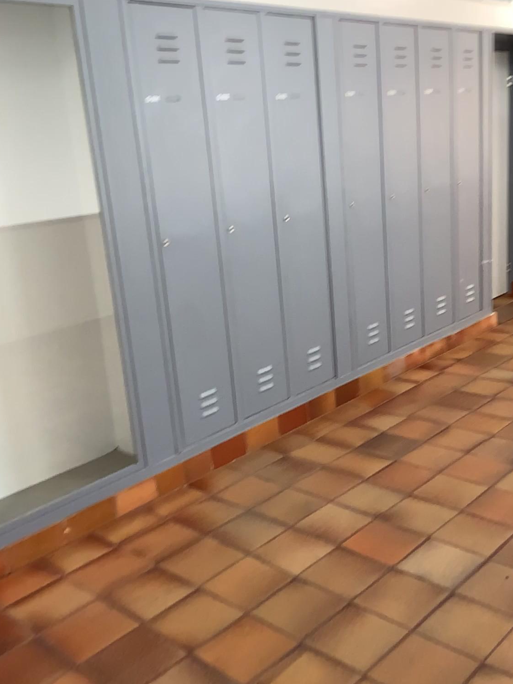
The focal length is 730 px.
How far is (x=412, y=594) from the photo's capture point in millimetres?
2552

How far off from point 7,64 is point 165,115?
26.4 inches

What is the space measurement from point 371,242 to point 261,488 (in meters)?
1.79

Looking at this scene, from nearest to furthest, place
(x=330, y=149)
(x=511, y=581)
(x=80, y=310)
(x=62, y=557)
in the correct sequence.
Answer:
1. (x=511, y=581)
2. (x=62, y=557)
3. (x=80, y=310)
4. (x=330, y=149)

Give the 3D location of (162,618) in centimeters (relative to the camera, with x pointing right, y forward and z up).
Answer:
(-32, 255, -95)

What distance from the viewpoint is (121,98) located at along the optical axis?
3.01 m

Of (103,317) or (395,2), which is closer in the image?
(103,317)

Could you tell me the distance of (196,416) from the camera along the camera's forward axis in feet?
11.7

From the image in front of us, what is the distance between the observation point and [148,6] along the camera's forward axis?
3059 millimetres

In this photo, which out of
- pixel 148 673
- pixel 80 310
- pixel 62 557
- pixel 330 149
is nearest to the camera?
pixel 148 673

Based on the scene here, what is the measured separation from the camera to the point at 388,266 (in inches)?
182

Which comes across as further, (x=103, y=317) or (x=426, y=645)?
(x=103, y=317)

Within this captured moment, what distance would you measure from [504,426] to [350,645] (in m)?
1.92

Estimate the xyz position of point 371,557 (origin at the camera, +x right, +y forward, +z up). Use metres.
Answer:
(0.44, 2.80, -0.82)

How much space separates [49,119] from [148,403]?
51.8 inches

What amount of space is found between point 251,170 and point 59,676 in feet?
7.82

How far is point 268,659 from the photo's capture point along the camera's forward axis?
230 centimetres

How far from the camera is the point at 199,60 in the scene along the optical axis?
3307 mm

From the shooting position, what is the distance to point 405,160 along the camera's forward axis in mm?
4613

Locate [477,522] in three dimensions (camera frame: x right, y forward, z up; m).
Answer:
(0.90, 2.96, -0.74)

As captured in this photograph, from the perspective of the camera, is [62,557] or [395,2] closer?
[62,557]

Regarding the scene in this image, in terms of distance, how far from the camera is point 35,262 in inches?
129

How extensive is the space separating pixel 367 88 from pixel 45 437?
2.66 meters
